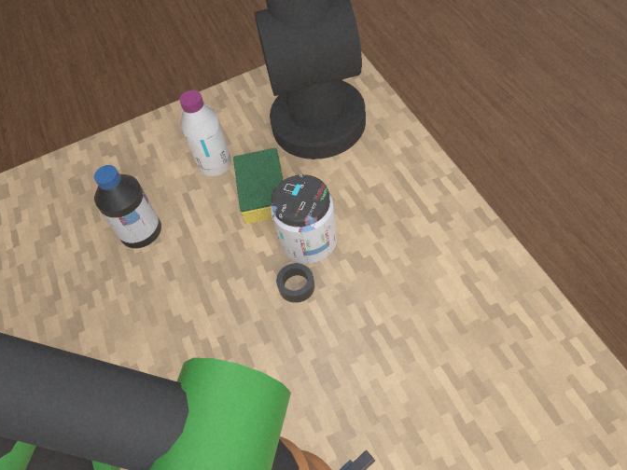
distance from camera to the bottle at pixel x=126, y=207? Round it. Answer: ~75 centimetres.
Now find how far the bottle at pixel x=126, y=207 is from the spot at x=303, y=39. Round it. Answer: ~31 centimetres.
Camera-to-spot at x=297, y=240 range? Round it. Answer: ~73 centimetres.
